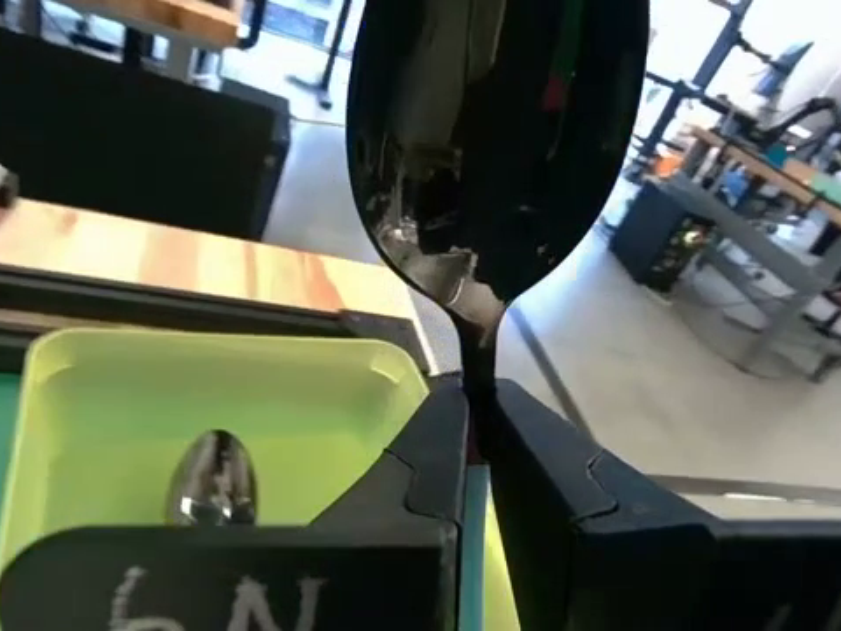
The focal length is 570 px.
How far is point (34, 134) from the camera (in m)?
1.128
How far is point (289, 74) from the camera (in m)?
3.685
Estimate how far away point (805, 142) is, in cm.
323.9
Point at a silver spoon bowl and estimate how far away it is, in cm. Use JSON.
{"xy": [212, 477], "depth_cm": 26.9}
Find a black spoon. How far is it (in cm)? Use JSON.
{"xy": [500, 142], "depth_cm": 9.6}
